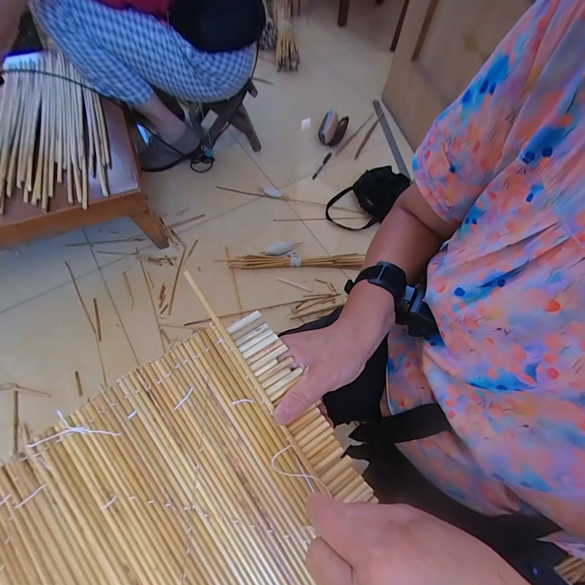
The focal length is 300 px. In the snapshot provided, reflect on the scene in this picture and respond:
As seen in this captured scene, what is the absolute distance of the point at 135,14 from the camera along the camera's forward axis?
653 millimetres

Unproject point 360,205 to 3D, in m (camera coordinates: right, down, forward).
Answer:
(0.220, -0.282, 0.969)

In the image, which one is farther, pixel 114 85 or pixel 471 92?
pixel 114 85

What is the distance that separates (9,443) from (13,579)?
62.2cm

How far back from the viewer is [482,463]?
0.872 feet

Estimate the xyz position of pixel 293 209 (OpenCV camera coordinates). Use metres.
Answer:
(0.002, -0.275, 0.995)

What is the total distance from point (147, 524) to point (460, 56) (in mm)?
1168

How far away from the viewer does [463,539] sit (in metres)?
0.15

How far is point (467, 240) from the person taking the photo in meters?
0.29

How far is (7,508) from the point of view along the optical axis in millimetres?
213

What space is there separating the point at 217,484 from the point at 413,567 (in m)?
0.15

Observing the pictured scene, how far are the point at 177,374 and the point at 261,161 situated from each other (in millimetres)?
1040

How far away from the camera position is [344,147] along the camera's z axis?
1147 mm

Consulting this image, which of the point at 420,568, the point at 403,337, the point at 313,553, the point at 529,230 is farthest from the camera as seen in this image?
the point at 403,337

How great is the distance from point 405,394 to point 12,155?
956 mm

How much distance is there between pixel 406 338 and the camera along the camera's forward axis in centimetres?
37.2

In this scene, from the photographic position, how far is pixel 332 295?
847 mm

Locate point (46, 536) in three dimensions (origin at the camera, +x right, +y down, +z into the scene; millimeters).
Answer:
(-175, 174, 213)

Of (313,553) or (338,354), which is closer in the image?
(313,553)

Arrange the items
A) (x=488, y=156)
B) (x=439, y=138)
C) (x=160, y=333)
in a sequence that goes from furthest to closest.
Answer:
(x=160, y=333) → (x=439, y=138) → (x=488, y=156)

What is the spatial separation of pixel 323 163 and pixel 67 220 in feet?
2.62

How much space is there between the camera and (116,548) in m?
0.22

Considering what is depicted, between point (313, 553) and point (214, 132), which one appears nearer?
point (313, 553)
